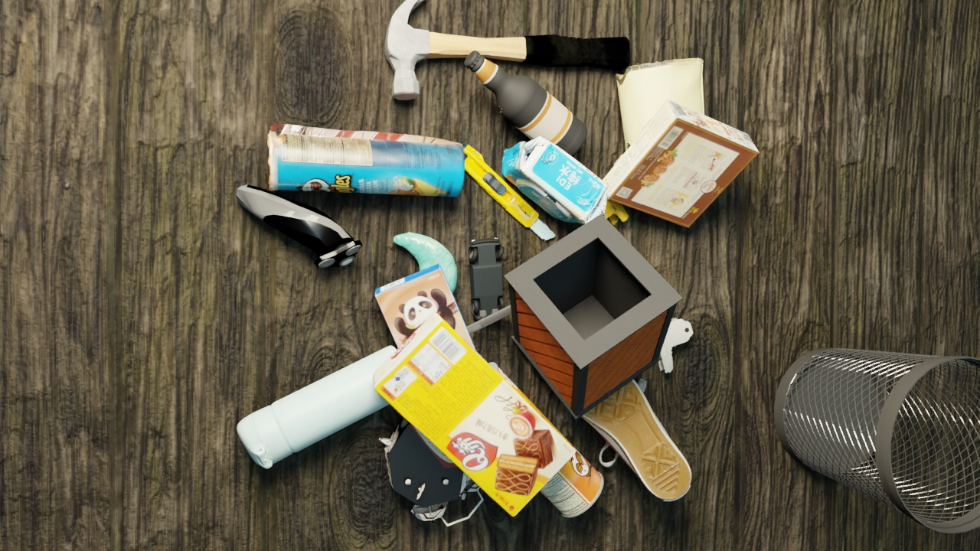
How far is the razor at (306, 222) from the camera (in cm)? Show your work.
Opposite edges: (246, 185), (348, 265)
Actual size parallel to the image plane ≈ 15.5 cm
Apparent size = √((348 − 246)² + (265 − 185)²) = 130 px
Focal length ≈ 700 px
Depth = focal length × actual size ÷ apparent size = 700 × 15.5 ÷ 130 = 83.5 cm
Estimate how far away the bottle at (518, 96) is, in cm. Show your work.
Opposite edges: (466, 55), (579, 149)
Actual size parallel to the image plane ≈ 18.5 cm
Apparent size = √((579 − 466)² + (149 − 55)²) = 147 px
Depth = focal length × actual size ÷ apparent size = 700 × 18.5 ÷ 147 = 88.1 cm
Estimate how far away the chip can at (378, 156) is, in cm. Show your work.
Opposite edges: (268, 157), (464, 165)
Actual size parallel to the image plane ≈ 23.7 cm
Apparent size = √((464 − 268)² + (165 − 157)²) = 196 px
Depth = focal length × actual size ÷ apparent size = 700 × 23.7 ÷ 196 = 84.6 cm
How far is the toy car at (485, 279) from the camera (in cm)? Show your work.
Opposite edges: (482, 239), (487, 316)
Actual size parallel to the image plane ≈ 10.0 cm
Apparent size = √((487 − 482)² + (316 − 239)²) = 77 px
Depth = focal length × actual size ÷ apparent size = 700 × 10.0 ÷ 77 = 90.9 cm
